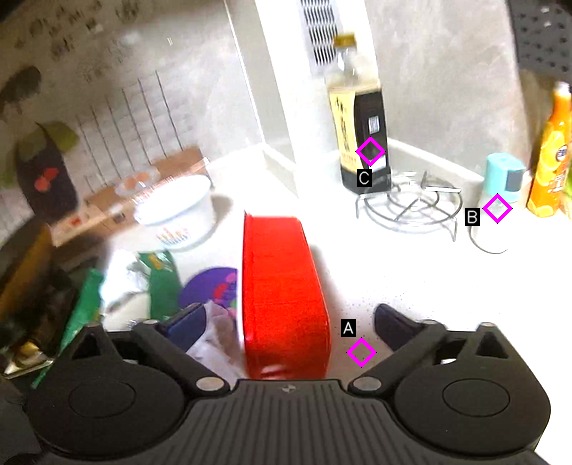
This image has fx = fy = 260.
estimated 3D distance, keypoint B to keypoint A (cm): 23
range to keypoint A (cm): 23
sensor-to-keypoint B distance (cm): 24
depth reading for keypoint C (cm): 38
